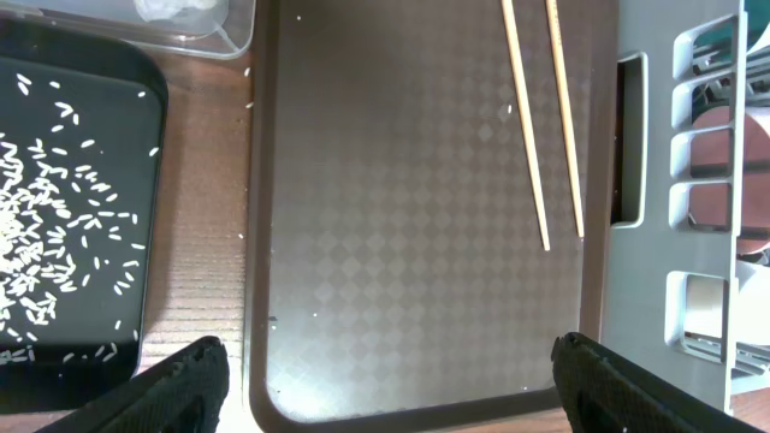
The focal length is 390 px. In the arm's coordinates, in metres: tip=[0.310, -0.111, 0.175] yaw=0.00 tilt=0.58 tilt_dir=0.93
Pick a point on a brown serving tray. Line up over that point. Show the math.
Brown serving tray: at (413, 302)
Where the gripper would land: (288, 265)
Error right in the image: about 0.093 m
Error up in the image: about -0.031 m
Image right, in the arm's axes = (cos(yaw), sin(yaw)) = (cos(0.00), sin(0.00)) = (1.000, 0.000)
Image up, in the arm's axes = (-sin(yaw), cos(yaw)) = (0.000, 1.000)
Move = error right * image right + error up * image up = 0.093 * (1.000, 0.000) + (-0.031) * (0.000, 1.000) = (0.093, -0.031) m
New position = tip + move = (0.310, -0.111) + (0.093, -0.031) = (0.403, -0.142) m
Length of the move = sqrt(0.093^2 + (-0.031)^2) = 0.098 m
Lined up already (within 0.02 m)? 0.098 >= 0.02, so no
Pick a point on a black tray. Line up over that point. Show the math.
Black tray: at (102, 71)
Where the gripper would land: (288, 265)
Error right in the image: about -0.106 m
Error up in the image: about 0.115 m
Image right, in the arm's axes = (cos(yaw), sin(yaw)) = (cos(0.00), sin(0.00)) = (1.000, 0.000)
Image up, in the arm's axes = (-sin(yaw), cos(yaw)) = (0.000, 1.000)
Move = error right * image right + error up * image up = -0.106 * (1.000, 0.000) + 0.115 * (0.000, 1.000) = (-0.106, 0.115) m
New position = tip + move = (0.310, -0.111) + (-0.106, 0.115) = (0.204, 0.004) m
Length of the move = sqrt((-0.106)^2 + 0.115^2) = 0.156 m
Lined up already (within 0.02 m)? 0.156 >= 0.02, so no
